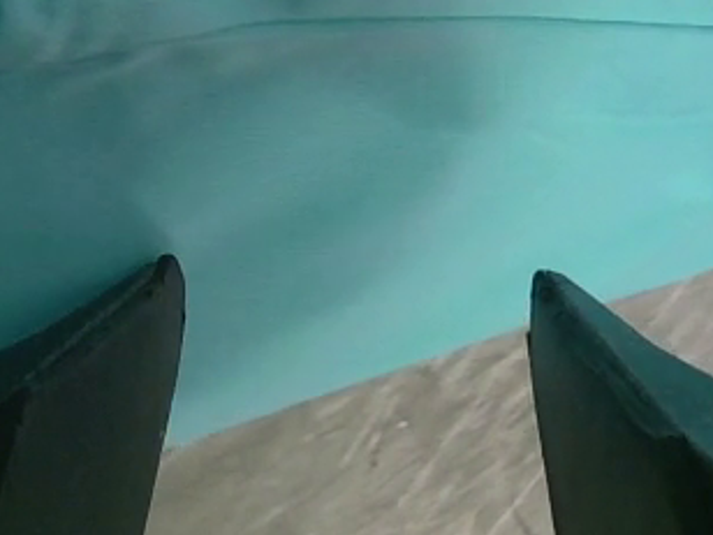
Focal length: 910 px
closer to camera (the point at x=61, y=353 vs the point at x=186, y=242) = the point at x=61, y=353
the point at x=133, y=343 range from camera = 125 mm
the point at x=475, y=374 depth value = 295 mm
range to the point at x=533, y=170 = 211 mm
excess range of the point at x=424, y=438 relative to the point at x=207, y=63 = 172 mm
